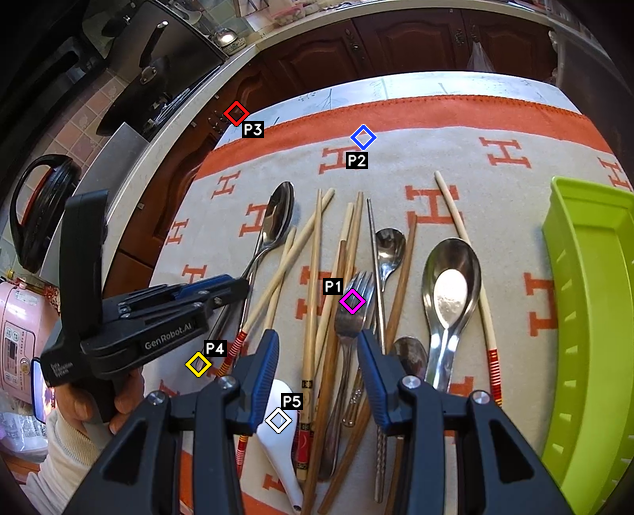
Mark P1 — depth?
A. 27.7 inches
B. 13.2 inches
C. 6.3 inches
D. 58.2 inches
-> C
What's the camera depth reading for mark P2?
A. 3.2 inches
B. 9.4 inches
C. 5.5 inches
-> B
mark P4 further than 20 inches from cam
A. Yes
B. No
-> B
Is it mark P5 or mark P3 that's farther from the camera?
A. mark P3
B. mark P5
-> A
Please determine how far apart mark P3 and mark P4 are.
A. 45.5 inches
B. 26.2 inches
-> B
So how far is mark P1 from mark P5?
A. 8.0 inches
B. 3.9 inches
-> B
